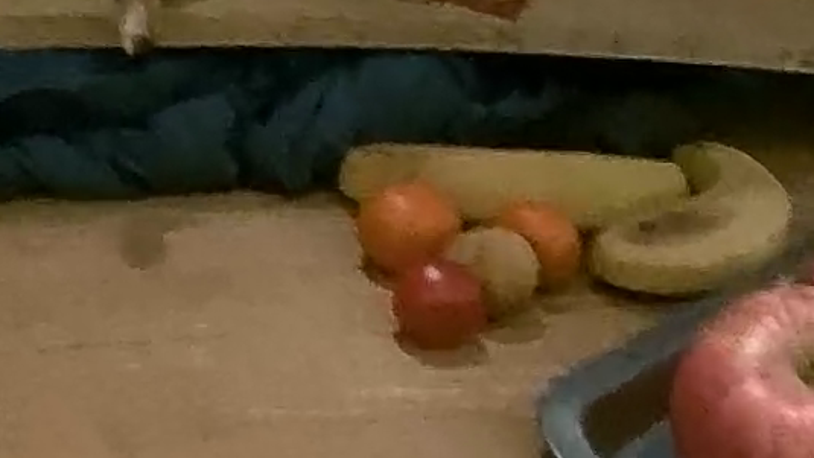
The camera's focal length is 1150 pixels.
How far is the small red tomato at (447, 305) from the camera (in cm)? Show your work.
Actual span ≈ 2.6 cm
Endpoints: (393, 305), (486, 305)
Span in the image = 486 - 393 = 93 px
Depth = focal length × actual span / span in the image = 1150 × 2.6 / 93 = 32.2 cm
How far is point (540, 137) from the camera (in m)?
0.452
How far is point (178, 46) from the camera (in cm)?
36.8
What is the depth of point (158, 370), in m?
0.299
